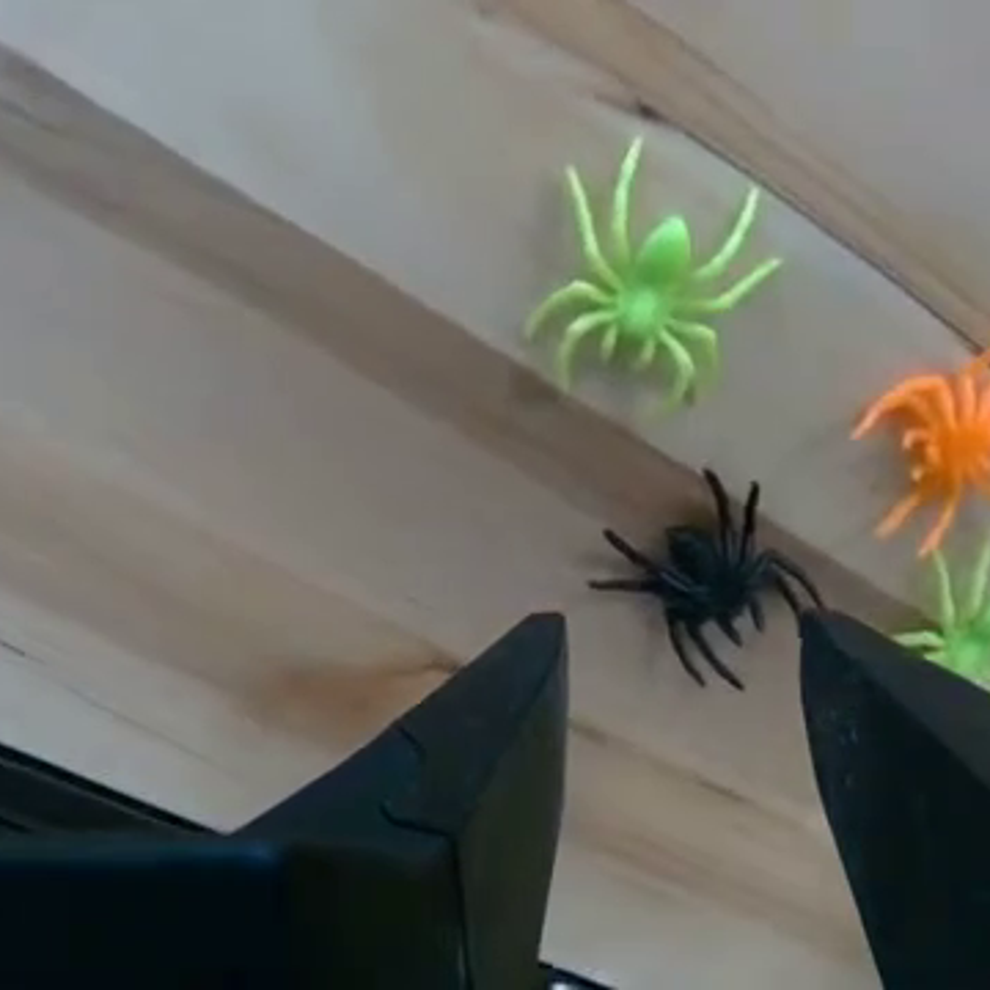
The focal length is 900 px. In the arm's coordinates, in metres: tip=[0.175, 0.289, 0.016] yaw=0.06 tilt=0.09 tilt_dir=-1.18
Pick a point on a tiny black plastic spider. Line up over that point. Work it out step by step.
Tiny black plastic spider: pixel (710, 581)
Where the gripper would land: (676, 544)
Error right in the picture ≈ 0.006 m
Error up in the picture ≈ -0.006 m
Picture right, in the arm's axes = (cos(yaw), sin(yaw)) = (cos(0.06), sin(0.06)) = (0.998, 0.060)
Picture up, in the arm's axes = (-sin(yaw), cos(yaw)) = (-0.060, 0.998)
Move = error right × picture right + error up × picture up = 0.006 × (0.998, 0.060) + (-0.006) × (-0.060, 0.998) = (0.006, -0.006) m
Goal = tip + move = (0.175, 0.289) + (0.006, -0.006) = (0.181, 0.283) m
Length of the move = √(0.006² + (-0.006)²) = 0.008 m
Lined up before moving (within 0.02 m)? 0.008 < 0.02, so yes
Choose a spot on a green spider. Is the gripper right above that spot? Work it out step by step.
Green spider: pixel (642, 298)
Where the gripper would land: (676, 544)
Error right in the picture ≈ -0.006 m
Error up in the picture ≈ 0.036 m
Picture right, in the arm's axes = (cos(yaw), sin(yaw)) = (cos(0.06), sin(0.06)) = (0.998, 0.060)
Picture up, in the arm's axes = (-sin(yaw), cos(yaw)) = (-0.060, 0.998)
Move = error right × picture right + error up × picture up = -0.006 × (0.998, 0.060) + 0.036 × (-0.060, 0.998) = (-0.008, 0.036) m
Goal = tip + move = (0.175, 0.289) + (-0.008, 0.036) = (0.167, 0.325) m
Length of the move = √((-0.008)² + 0.036²) = 0.037 m
Lined up (within 0.02 m)? 0.037 ≥ 0.02, so no
